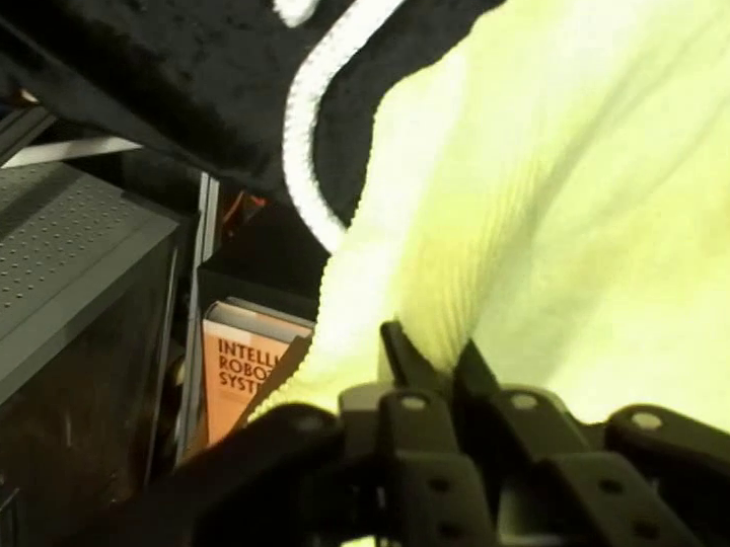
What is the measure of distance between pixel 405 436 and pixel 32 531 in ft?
4.42

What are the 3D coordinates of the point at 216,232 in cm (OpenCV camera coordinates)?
(-29.1, -8.0, 142.6)

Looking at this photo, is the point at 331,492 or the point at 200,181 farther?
the point at 200,181

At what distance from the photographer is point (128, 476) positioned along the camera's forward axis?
1701 mm

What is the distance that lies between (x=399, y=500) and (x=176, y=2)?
0.933 ft

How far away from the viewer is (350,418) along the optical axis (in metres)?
0.13

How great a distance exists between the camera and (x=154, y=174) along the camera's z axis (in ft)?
4.75

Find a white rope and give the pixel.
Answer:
(302,115)

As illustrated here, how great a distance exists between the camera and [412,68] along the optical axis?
0.30 metres

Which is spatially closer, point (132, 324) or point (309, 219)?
point (309, 219)

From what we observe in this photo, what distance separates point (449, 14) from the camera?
28.6cm

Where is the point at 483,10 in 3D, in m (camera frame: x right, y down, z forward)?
(0.043, -0.098, 0.282)

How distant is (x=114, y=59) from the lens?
34.4cm

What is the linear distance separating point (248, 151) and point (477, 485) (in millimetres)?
271

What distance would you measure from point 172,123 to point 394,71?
0.11m

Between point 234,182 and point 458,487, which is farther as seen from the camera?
point 234,182

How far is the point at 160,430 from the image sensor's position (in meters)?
1.79

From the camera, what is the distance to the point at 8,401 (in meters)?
1.00
